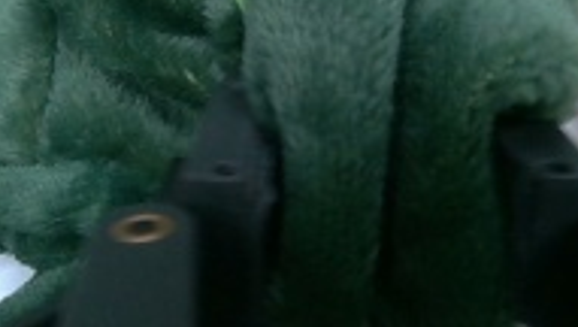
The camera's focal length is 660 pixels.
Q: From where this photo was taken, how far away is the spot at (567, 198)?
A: About 72 millimetres.
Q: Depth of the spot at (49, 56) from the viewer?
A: That's 131 millimetres.
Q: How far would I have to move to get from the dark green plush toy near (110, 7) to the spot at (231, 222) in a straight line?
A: Around 57 millimetres.
